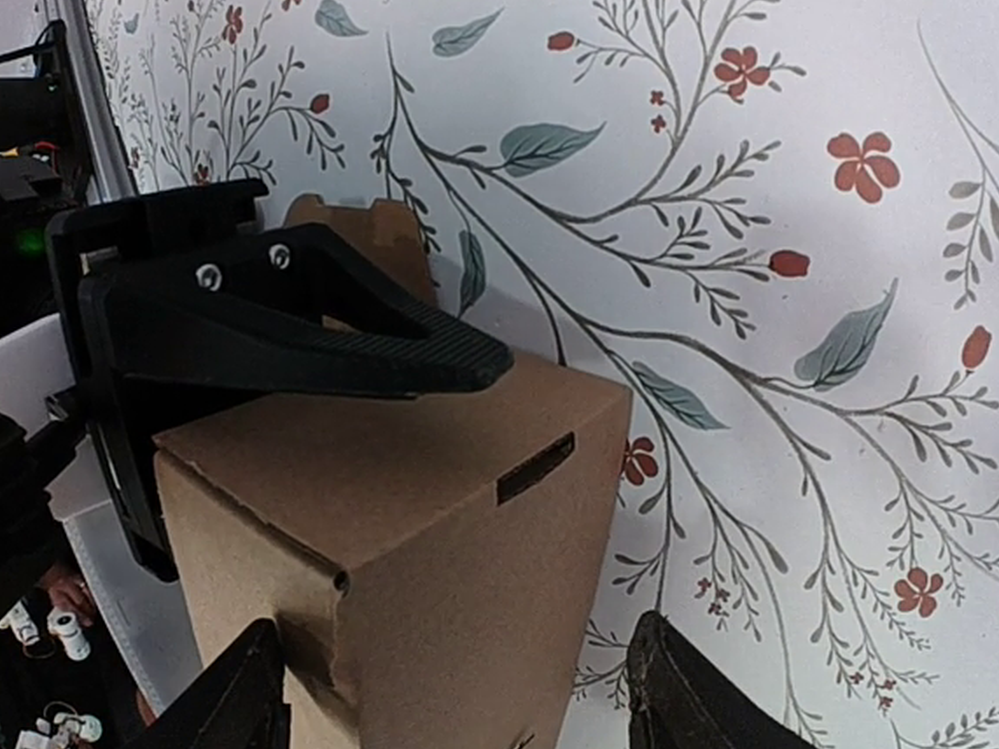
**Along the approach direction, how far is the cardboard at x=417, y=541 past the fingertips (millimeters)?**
6 mm

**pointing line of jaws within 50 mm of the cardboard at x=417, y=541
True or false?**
true

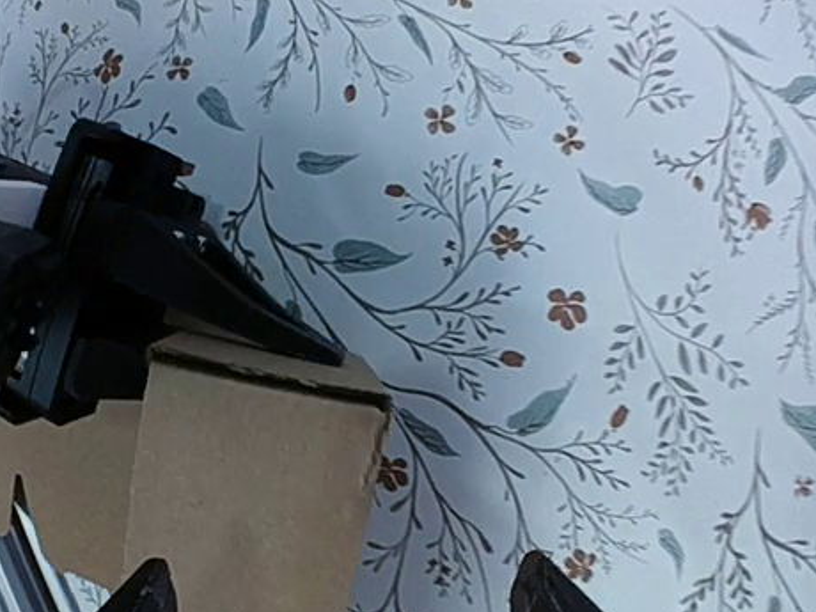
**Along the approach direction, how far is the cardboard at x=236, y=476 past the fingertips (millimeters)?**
46 mm

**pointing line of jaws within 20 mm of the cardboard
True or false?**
false

